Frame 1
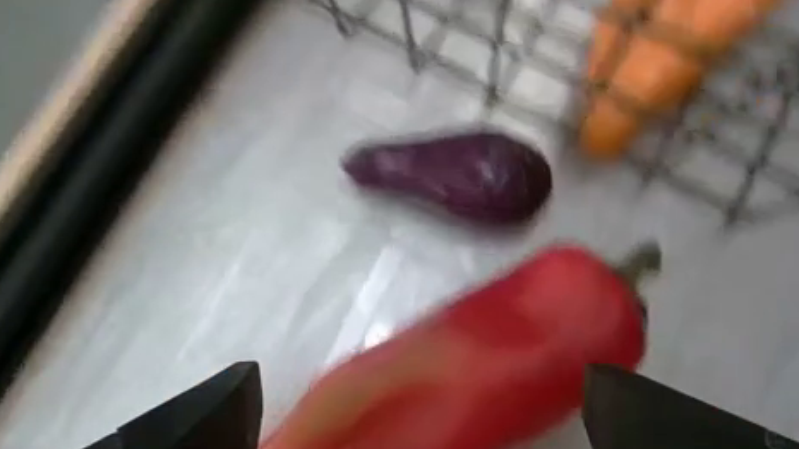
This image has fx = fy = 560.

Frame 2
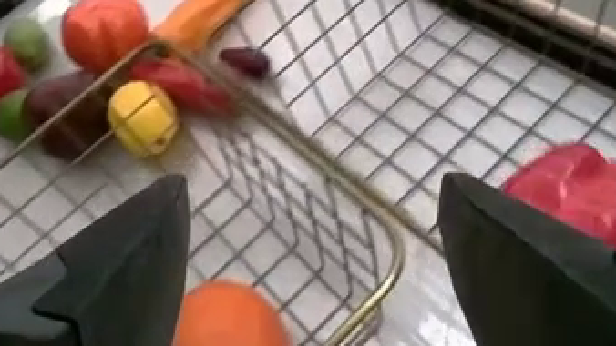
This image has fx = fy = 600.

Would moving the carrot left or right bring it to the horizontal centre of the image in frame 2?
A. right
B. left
A
